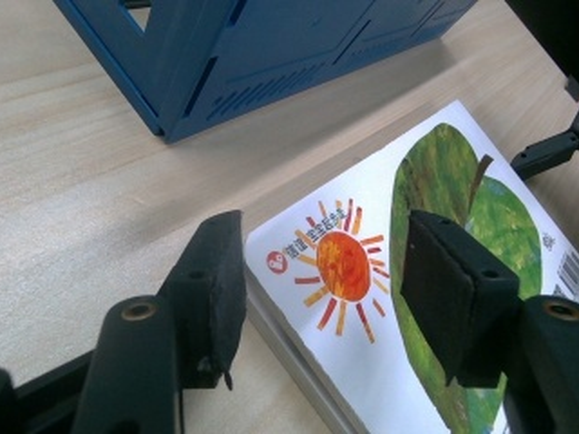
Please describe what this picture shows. A black gripper is positioned over a white book illustrated with a sun and green leaves, which lies on a light wooden surface near a blue slotted object.
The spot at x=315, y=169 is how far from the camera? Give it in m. 0.163 m
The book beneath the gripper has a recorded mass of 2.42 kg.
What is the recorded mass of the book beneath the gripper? The recorded mass of the book is 2.42 kg.
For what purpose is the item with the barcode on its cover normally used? Reading.
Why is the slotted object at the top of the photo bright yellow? The slotted object at the top of the photo is blue, not bright yellow.
